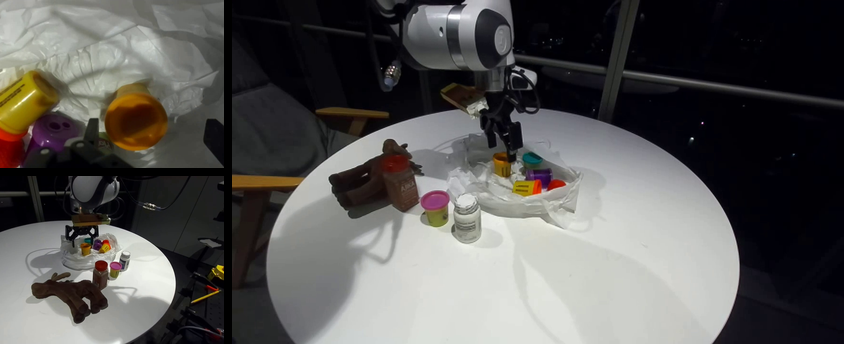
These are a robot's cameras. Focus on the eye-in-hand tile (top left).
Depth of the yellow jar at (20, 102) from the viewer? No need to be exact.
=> approximately 171mm
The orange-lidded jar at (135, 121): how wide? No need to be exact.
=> approximately 51mm
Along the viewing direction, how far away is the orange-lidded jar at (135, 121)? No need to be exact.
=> approximately 161mm
